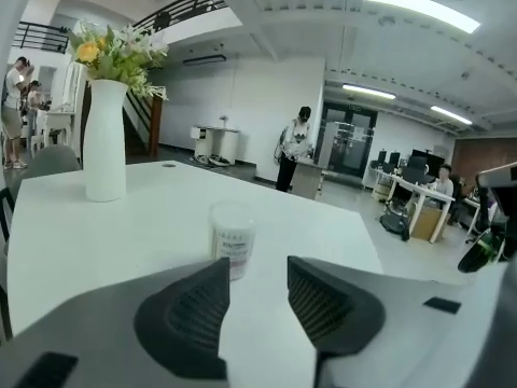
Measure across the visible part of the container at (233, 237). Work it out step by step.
Real size: about 4.4 cm
Opposite edges: (211, 241), (253, 241)
Size in pixels = 253 - 211 = 42 px
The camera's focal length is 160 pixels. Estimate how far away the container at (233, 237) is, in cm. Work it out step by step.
Depth = focal length * real size / size in pixels = 160 * 4.4 / 42 = 16.8 cm
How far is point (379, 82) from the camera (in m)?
2.935
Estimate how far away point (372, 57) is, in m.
2.217
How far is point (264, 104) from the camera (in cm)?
328.9
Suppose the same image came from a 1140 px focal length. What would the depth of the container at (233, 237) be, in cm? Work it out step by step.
Depth = focal length * real size / size in pixels = 1140 * 4.4 / 42 = 119.4 cm
